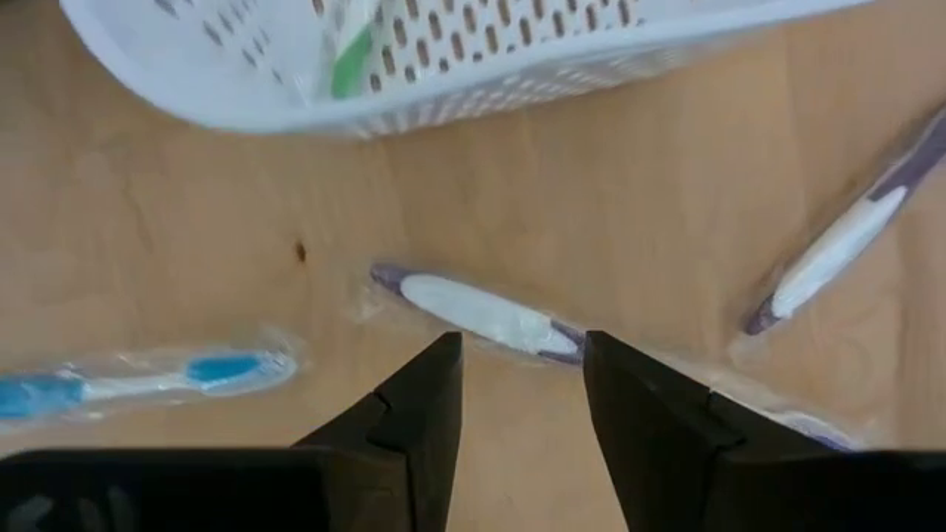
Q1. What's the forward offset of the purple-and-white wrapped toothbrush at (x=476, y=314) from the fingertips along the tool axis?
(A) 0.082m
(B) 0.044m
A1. B

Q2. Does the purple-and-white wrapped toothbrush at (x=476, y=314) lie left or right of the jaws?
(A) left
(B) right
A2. A

